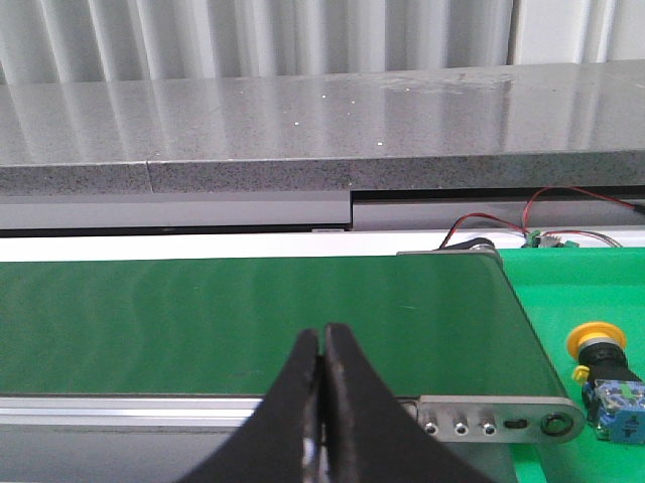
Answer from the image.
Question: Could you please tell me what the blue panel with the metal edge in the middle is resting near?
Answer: The panel is actually dark green, and it's beside a bright green surface.

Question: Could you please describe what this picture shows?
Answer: A dark, blurry pointed gripper tip is in front of a dark green panel with metal edging, with a bright green surface, a small part with a yellow-orange top and some thin wires to the right, and a grey speckled slab behind.

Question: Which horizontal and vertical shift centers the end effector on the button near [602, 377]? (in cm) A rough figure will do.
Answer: 17cm right, then 13cm down

